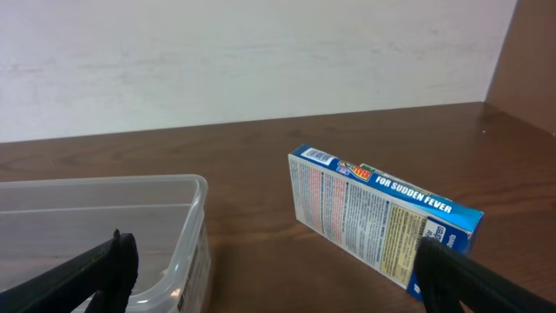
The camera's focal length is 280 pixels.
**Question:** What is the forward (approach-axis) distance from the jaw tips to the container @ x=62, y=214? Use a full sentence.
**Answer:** The fingertips would draw level with the container @ x=62, y=214 after a forward move of 15.6 centimetres.

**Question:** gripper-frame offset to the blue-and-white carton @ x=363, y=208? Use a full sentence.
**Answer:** In gripper coordinates, the offset from the fingertips to the blue-and-white carton @ x=363, y=208 is 7.8 centimetres to the right, 7.6 centimetres down and 13.8 centimetres forward.

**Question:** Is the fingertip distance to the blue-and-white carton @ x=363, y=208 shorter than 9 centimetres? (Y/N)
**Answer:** N

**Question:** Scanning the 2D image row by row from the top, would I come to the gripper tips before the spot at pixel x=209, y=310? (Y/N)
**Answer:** Y.

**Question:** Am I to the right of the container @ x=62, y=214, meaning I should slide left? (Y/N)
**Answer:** Y

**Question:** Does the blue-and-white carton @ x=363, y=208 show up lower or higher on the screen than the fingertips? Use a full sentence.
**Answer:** In the picture, the blue-and-white carton @ x=363, y=208 appears higher than the fingertips.

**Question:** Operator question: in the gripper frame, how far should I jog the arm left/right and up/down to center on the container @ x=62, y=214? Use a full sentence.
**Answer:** In the gripper frame, pointing the fingers straight at the container @ x=62, y=214 calls for a shift of 21.4 centimetres to the left and 9.8 centimetres down.

